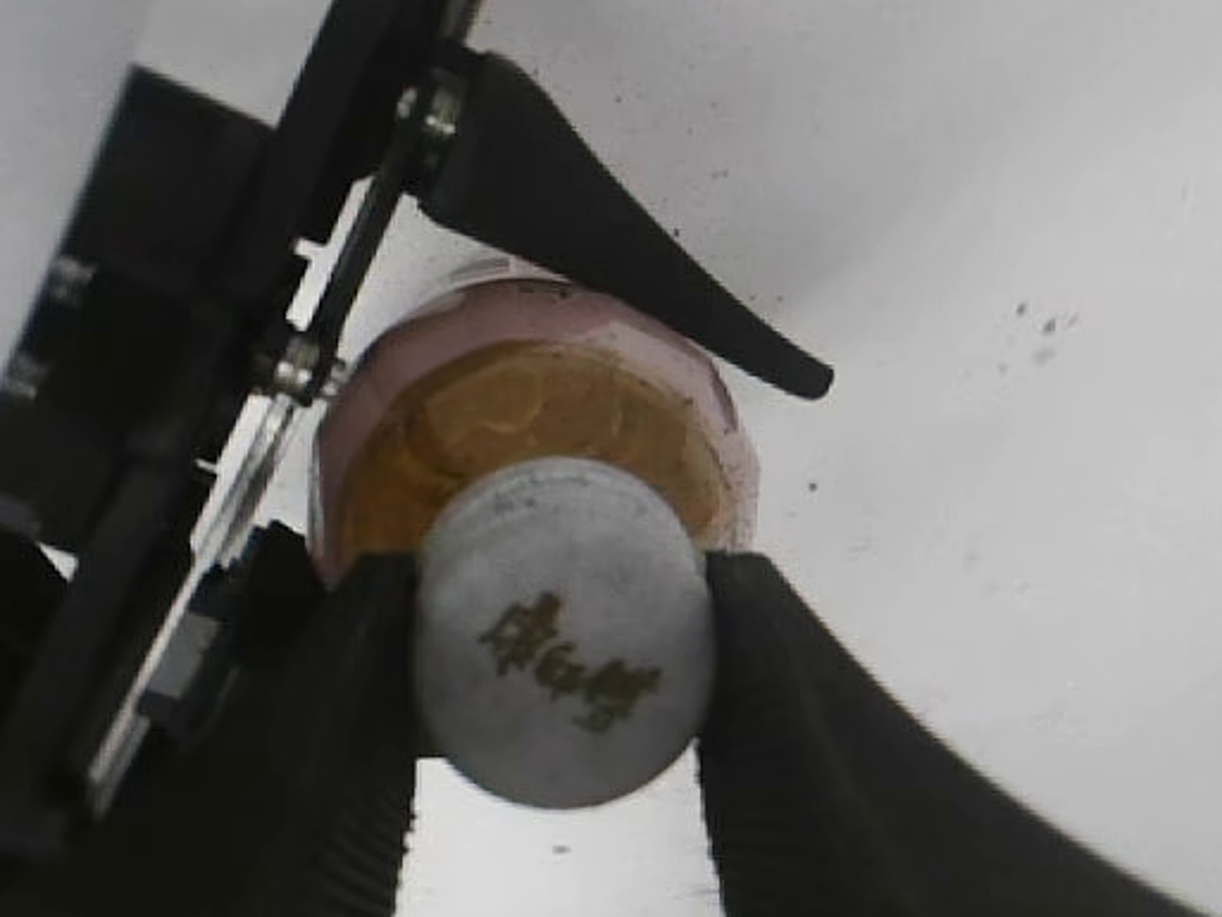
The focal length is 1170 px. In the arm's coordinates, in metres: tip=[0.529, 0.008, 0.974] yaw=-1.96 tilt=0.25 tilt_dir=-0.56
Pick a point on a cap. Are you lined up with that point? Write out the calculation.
Cap: pixel (565, 663)
Going straight down, the gripper lands at: (566, 646)
Offset right in the image ≈ -0.002 m
Offset up in the image ≈ 0.004 m
Image right, in the arm's axes = (cos(yaw), sin(yaw)) = (cos(-1.96), sin(-1.96)) = (-0.379, -0.925)
Image up, in the arm's axes = (-sin(yaw), cos(yaw)) = (0.925, -0.379)
Move = offset right · image right + offset up · image up = -0.002 · (-0.379, -0.925) + 0.004 · (0.925, -0.379) = (0.004, 0.000) m
New position = tip + move = (0.529, 0.008) + (0.004, 0.000) = (0.533, 0.008) m
Distance to move = √(0.004² + 0.000²) = 0.004 m
Lined up (within 0.02 m)? 0.004 < 0.02, so yes
